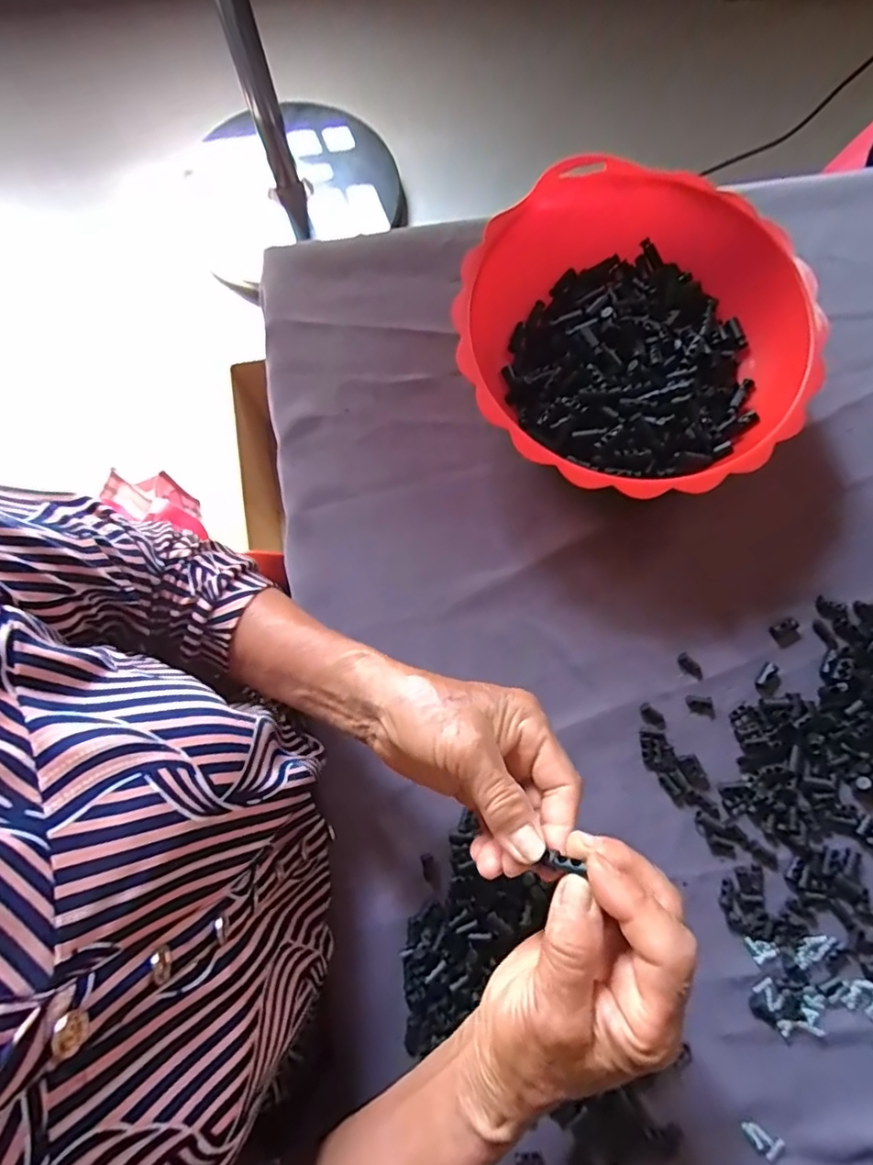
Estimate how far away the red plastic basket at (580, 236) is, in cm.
40.8
